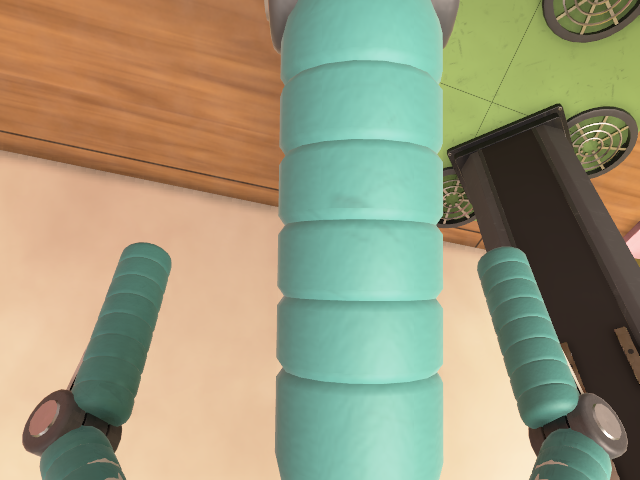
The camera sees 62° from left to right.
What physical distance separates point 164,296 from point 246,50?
476 mm

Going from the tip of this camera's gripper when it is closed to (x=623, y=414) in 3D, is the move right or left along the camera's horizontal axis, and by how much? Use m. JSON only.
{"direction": "right", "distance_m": 0.278}

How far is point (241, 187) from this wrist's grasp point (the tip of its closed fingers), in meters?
1.082

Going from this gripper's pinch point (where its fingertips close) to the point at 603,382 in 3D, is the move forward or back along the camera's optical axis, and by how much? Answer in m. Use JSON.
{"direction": "forward", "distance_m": 0.383}

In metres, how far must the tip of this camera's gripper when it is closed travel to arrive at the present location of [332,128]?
0.091

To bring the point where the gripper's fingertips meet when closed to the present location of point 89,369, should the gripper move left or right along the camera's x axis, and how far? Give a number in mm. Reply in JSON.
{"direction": "left", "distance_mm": 54}

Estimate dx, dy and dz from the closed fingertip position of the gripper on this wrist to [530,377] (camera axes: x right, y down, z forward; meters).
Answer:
(0.046, 0.047, -0.010)

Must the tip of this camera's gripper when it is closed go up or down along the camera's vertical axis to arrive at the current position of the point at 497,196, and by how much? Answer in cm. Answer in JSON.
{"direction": "up", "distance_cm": 4.4}

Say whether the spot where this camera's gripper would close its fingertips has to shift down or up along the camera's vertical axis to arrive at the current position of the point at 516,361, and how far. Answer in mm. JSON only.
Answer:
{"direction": "down", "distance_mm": 44}

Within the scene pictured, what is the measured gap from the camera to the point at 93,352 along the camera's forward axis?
4.76 inches

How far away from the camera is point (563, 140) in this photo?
753mm

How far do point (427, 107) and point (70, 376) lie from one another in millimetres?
915

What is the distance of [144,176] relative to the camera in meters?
1.168

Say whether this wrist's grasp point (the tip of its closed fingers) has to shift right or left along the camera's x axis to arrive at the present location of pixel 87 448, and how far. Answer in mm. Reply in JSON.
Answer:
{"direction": "left", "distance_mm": 49}

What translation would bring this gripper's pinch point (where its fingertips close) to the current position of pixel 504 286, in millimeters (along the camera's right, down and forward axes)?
(46, 28, 7)

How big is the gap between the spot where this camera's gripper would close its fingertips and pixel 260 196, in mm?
1093

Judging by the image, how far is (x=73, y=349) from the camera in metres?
0.863

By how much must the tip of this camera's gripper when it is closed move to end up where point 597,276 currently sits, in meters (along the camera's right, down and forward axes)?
(0.304, 0.056, 0.453)

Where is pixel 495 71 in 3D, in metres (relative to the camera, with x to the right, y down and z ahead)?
(0.243, -0.233, 0.731)
